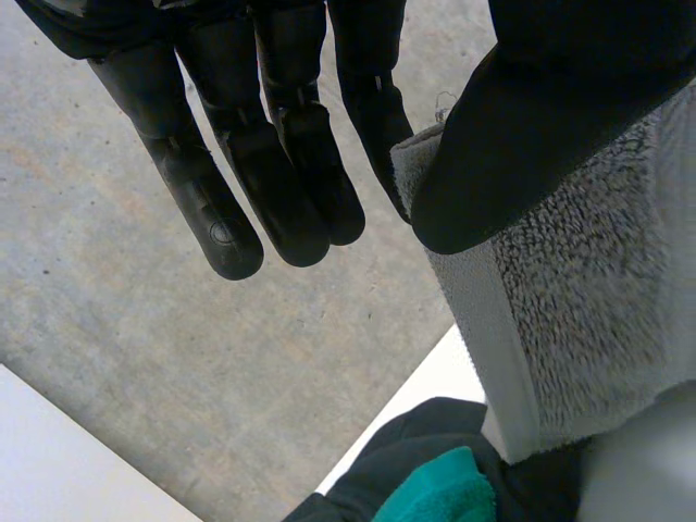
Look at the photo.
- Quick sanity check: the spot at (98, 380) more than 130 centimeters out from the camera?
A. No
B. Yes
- A
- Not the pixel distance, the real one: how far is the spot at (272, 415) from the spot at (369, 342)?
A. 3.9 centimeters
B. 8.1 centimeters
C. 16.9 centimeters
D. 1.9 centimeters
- C
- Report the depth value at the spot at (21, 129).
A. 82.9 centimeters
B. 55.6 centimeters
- B
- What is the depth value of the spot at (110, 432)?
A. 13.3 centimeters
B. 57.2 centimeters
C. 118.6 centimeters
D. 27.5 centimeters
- B
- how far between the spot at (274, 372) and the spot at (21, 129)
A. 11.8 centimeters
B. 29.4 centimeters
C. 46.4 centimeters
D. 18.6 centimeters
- C
